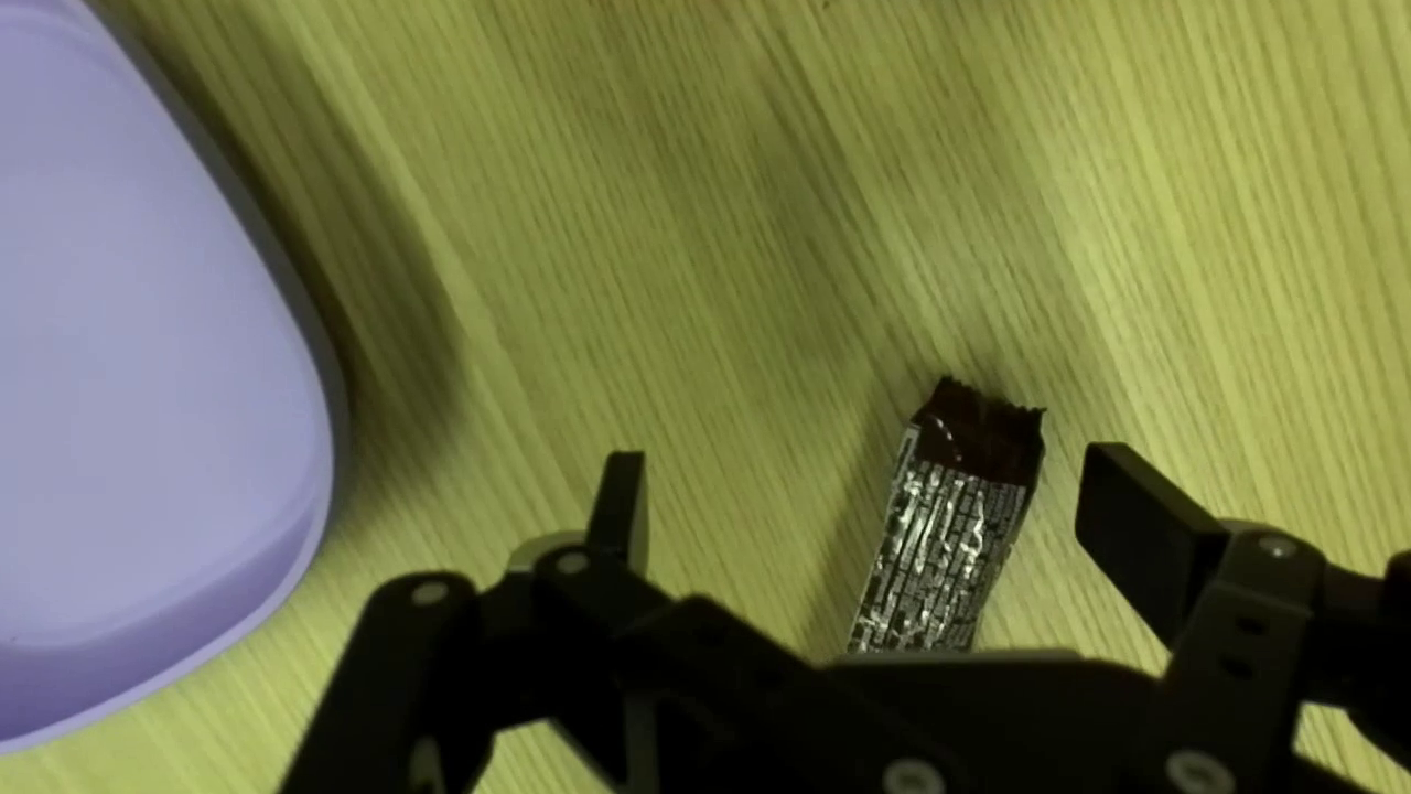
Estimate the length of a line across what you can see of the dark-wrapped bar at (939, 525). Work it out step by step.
Physical span ≈ 2.9 cm
Edge pixels: (886, 511), (1011, 546)
Span in the image = √((1011 − 886)² + (546 − 511)²) = 130 px
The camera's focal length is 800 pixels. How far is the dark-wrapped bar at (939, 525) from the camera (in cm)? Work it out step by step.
Depth = focal length × physical span / span in the image = 800 × 2.9 / 130 = 17.8 cm
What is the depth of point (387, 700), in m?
0.086
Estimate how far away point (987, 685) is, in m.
0.090
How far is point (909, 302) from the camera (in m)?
0.197
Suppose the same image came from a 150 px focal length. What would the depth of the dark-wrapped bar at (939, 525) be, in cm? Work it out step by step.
Depth = focal length × physical span / span in the image = 150 × 2.9 / 130 = 3.3 cm
